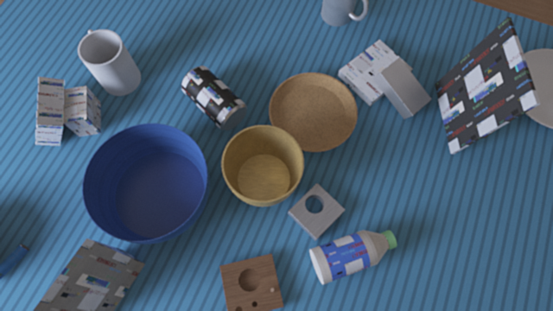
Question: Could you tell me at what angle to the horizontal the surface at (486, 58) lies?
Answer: 80 deg

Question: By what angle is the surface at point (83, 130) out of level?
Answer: 90 deg

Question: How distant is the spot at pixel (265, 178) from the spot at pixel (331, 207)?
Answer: 13cm

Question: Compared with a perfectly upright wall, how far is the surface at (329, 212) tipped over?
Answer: 90 deg

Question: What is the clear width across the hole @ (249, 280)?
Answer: 4cm

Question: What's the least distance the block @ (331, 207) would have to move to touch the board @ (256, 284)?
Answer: 7cm

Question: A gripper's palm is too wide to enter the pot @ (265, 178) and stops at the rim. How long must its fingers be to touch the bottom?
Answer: 9cm

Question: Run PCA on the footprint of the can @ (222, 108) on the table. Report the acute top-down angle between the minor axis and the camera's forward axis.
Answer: 46 deg

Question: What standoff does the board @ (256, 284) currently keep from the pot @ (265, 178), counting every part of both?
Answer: 8cm

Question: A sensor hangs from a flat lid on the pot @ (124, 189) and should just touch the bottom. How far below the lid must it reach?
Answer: 9cm

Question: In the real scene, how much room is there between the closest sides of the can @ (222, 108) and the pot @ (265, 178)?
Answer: 5cm

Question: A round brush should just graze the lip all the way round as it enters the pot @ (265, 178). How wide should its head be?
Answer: 13cm

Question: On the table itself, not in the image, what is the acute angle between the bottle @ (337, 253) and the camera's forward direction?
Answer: 69 deg

